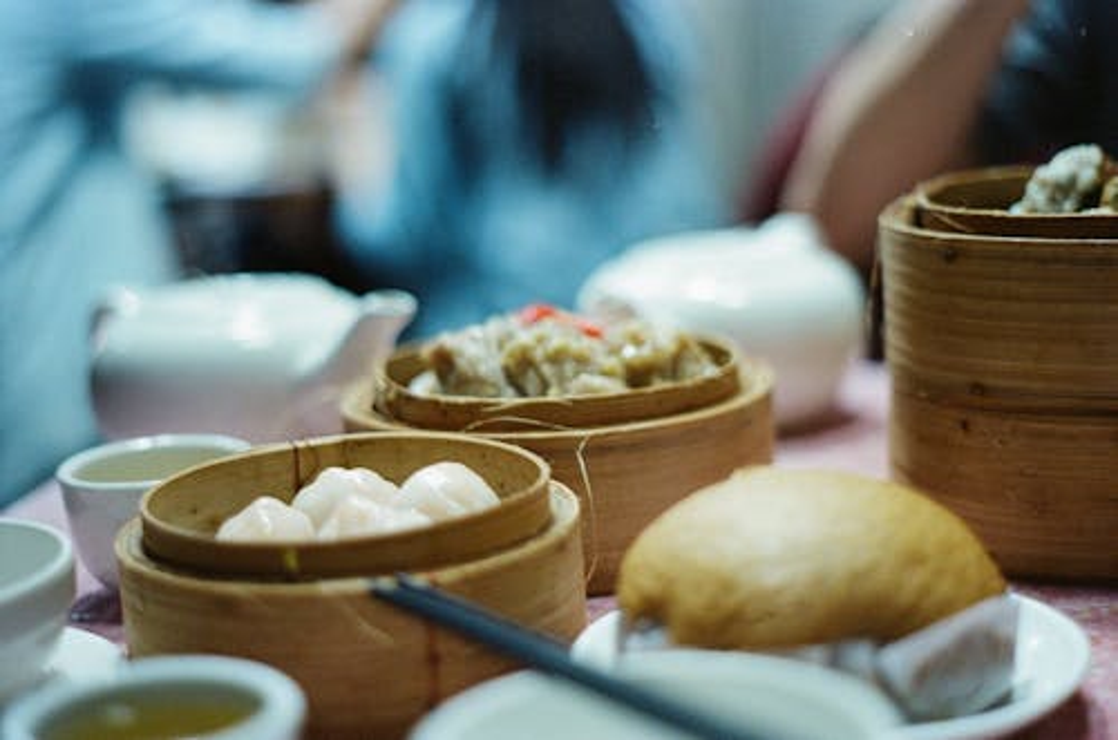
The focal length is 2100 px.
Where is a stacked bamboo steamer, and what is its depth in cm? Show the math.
Location: (602, 437)
Opposite edges: (343, 414), (772, 454)
Apparent size = √((772 − 343)² + (454 − 414)²) = 431 px
Actual size ≈ 17.0 cm
Distance from the camera = focal length × actual size / apparent size = 2100 × 17.0 / 431 = 82.8 cm
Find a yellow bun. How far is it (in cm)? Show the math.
Location: (801, 562)
Opposite edges: (622, 571), (989, 557)
Apparent size = √((989 − 622)² + (571 − 557)²) = 367 px
Actual size ≈ 11.8 cm
Distance from the camera = focal length × actual size / apparent size = 2100 × 11.8 / 367 = 67.5 cm
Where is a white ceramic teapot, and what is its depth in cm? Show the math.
Location: (238, 354)
Opposite edges: (92, 372), (405, 325)
Apparent size = √((405 − 92)² + (372 − 325)²) = 317 px
Actual size ≈ 14.6 cm
Distance from the camera = focal length × actual size / apparent size = 2100 × 14.6 / 317 = 96.7 cm
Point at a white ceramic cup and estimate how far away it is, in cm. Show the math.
Location: (126, 486)
Opposite edges: (70, 530), (220, 434)
Apparent size = √((220 − 70)² + (530 − 434)²) = 178 px
Actual size ≈ 7.1 cm
Distance from the camera = focal length × actual size / apparent size = 2100 × 7.1 / 178 = 83.8 cm
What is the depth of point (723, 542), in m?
0.677
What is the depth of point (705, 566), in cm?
67.3
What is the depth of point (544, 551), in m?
0.691
